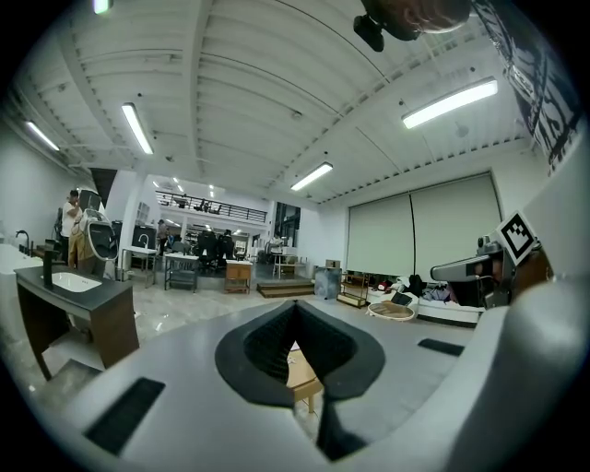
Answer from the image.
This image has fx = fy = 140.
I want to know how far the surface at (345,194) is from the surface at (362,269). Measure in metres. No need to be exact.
2.2
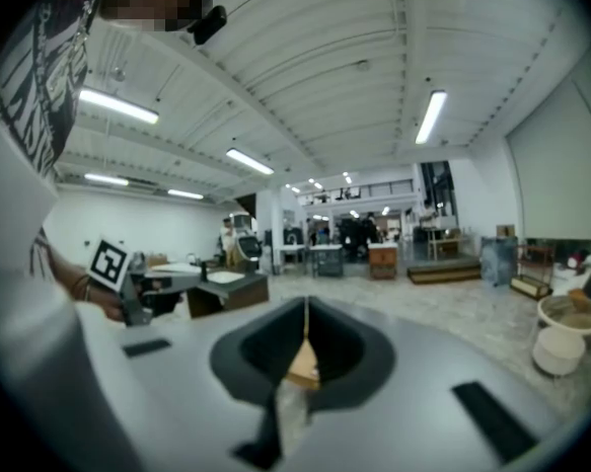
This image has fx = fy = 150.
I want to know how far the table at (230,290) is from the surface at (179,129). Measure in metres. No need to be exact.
2.7
